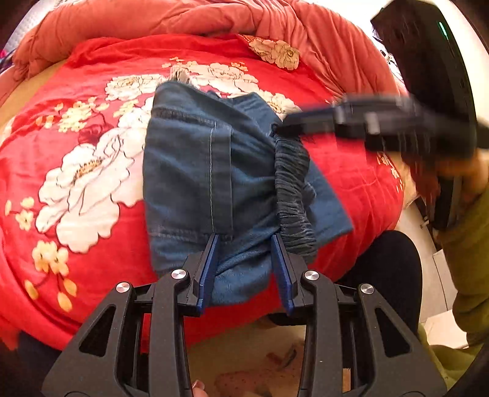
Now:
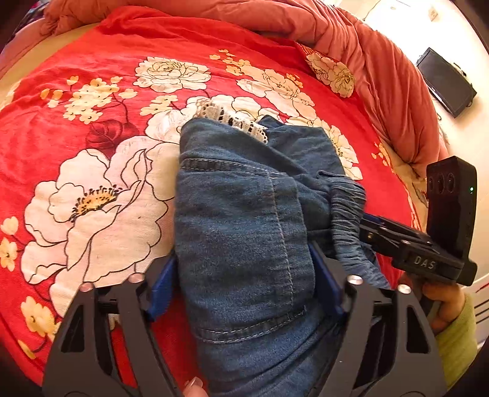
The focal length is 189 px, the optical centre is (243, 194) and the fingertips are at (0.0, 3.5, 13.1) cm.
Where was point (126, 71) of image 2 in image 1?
[98, 91]
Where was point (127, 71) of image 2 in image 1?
[99, 91]
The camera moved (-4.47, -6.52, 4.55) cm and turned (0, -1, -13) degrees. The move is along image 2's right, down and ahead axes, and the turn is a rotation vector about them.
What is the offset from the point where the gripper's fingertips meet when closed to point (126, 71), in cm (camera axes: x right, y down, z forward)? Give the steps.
In image 1: (98, 91)
Lens distortion: too large to triangulate
Depth ≈ 17.7 cm
Right of the camera ≈ -16.0 cm
Down from the camera ≈ -16.9 cm
Offset = (right, down, depth) - fingertips = (-16.0, -16.9, 17.7) - (0.0, 3.5, 13.1) = (-16.0, -20.4, 4.6) cm
Between the fingers? no
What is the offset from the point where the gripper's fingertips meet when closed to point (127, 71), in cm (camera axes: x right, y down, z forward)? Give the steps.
In image 1: (99, 91)
Lens distortion: too large to triangulate
Depth ≈ 17.7 cm
Right of the camera ≈ -15.7 cm
Down from the camera ≈ -16.7 cm
Offset = (right, down, depth) - fingertips = (-15.7, -16.7, 17.7) - (0.0, 3.5, 13.1) = (-15.7, -20.2, 4.6) cm
Between the fingers? no
